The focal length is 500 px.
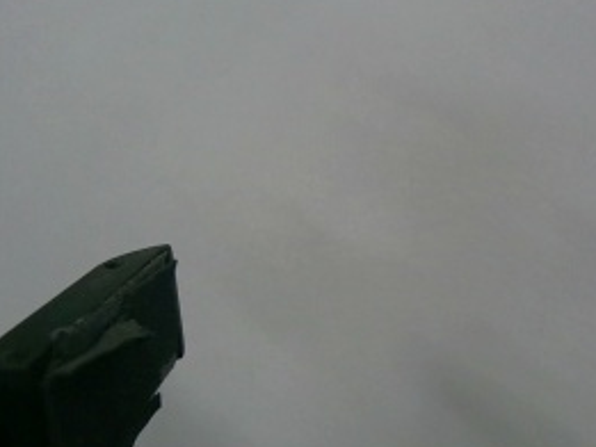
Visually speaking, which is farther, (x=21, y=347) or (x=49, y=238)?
(x=49, y=238)

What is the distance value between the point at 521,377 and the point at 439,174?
7.9 cm

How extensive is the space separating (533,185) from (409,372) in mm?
83

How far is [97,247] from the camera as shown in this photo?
7.93 inches

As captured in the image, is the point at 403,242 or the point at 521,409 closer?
the point at 521,409

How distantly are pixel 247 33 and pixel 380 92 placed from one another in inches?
2.90

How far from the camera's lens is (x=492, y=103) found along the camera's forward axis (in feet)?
0.639

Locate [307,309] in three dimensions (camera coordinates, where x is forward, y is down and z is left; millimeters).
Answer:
(172, 30, -4)

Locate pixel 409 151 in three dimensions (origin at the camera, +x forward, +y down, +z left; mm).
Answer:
(192, -28, -44)

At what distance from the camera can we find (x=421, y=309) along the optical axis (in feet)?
0.535

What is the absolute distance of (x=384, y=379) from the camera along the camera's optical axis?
0.511 ft

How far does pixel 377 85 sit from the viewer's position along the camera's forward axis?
0.210 m

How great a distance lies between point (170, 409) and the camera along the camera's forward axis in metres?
0.167

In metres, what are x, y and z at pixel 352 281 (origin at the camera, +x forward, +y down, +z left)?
(0.173, 0.020, -0.020)

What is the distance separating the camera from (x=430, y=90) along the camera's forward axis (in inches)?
8.04

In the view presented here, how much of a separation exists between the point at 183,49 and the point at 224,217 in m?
0.096

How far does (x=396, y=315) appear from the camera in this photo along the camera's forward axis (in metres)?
0.164

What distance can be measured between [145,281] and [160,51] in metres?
0.191

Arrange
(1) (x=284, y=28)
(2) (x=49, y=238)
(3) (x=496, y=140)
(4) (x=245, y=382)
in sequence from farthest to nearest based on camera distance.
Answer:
(1) (x=284, y=28) > (2) (x=49, y=238) > (3) (x=496, y=140) > (4) (x=245, y=382)

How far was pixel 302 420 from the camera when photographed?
0.156 metres

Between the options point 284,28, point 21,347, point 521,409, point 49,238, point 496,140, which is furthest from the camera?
point 284,28

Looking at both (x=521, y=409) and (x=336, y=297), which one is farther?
(x=336, y=297)

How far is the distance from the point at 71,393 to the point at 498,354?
0.128m
